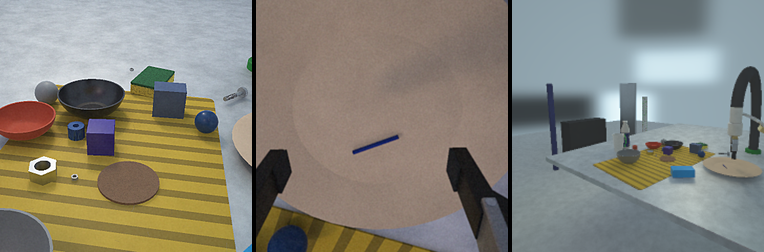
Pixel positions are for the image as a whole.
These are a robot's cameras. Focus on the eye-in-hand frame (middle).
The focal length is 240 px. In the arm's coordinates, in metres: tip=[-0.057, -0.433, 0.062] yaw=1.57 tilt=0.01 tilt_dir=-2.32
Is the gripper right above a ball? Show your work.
Ball: pixel (287, 246)
Spot straight below the gripper: (371, 113)
Error right in the image ≈ -0.091 m
Error up in the image ≈ -0.139 m
Image right, in the arm's axes = (cos(yaw), sin(yaw)) = (cos(1.57), sin(1.57)) = (0.001, 1.000)
Image up, in the arm's axes = (-sin(yaw), cos(yaw)) = (-1.000, 0.001)
Move = error right × image right + error up × image up = -0.091 × (0.001, 1.000) + (-0.139) × (-1.000, 0.001) = (0.139, -0.091) m
Goal = tip + move = (-0.057, -0.433) + (0.139, -0.091) = (0.082, -0.524) m
Distance to move = √(0.139² + (-0.091)²) = 0.166 m
Lined up (within 0.02 m)? 0.166 ≥ 0.02, so no
